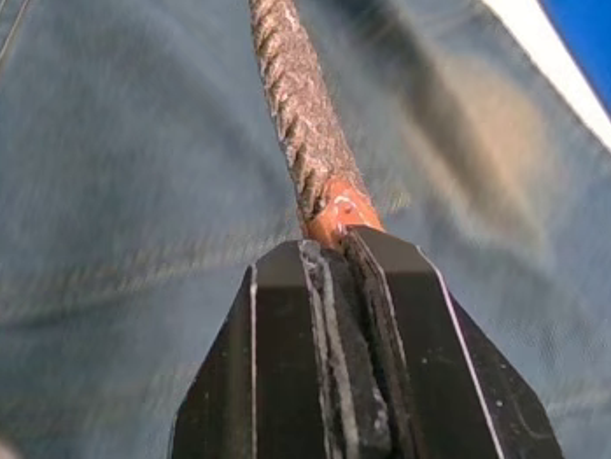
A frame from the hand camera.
Operator: Guess how far the point at (356, 328) is from the lens. Give it in centimeters.
Robot: 7.1
Operator: Give the range difference of the point at (76, 132) relative to the point at (349, 233). Give it in centimeters.
Robot: 14.0
Operator: Camera-to-point at (200, 204) range (centimeters)?
Robot: 24.1
Operator: Determine whether the point at (74, 56) is positioned at a distance of less than 35 centimetres from the camera.
Robot: yes
Operator: Let me know whether the point at (170, 193) is farther from the camera than 50 centimetres.
Robot: no
Operator: Are the camera and the point at (536, 225) more than 80 centimetres apart?
Robot: no
